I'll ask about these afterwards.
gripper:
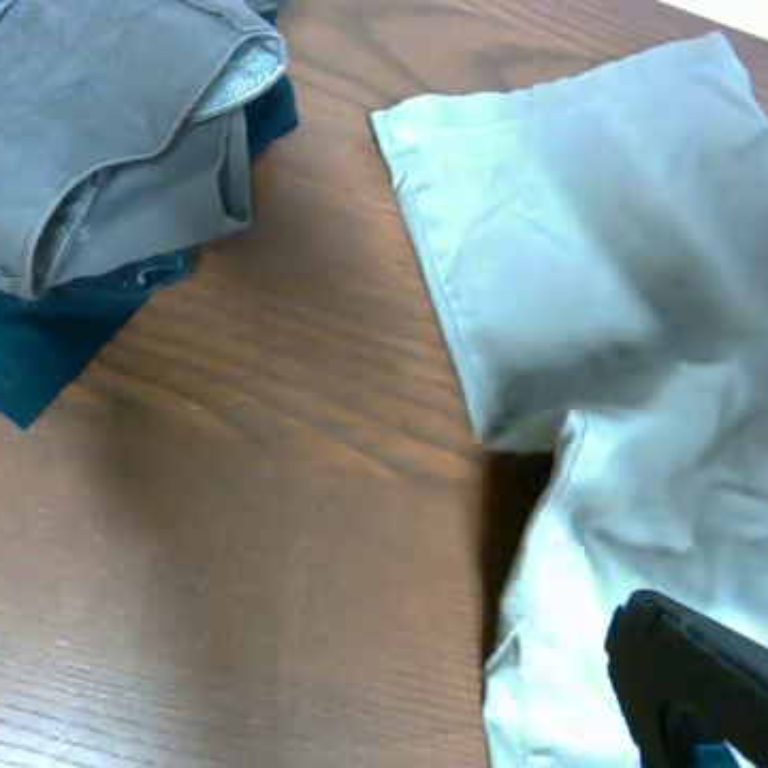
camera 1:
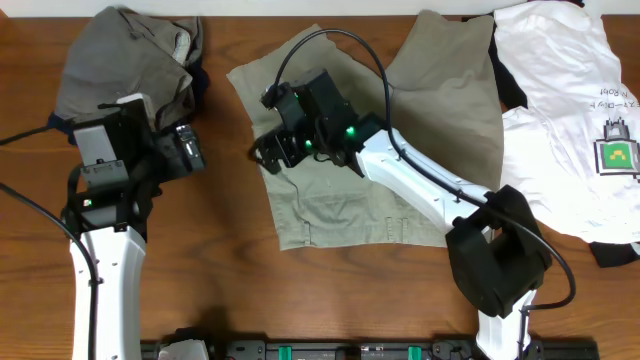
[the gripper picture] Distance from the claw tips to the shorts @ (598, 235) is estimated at 0.356 m.
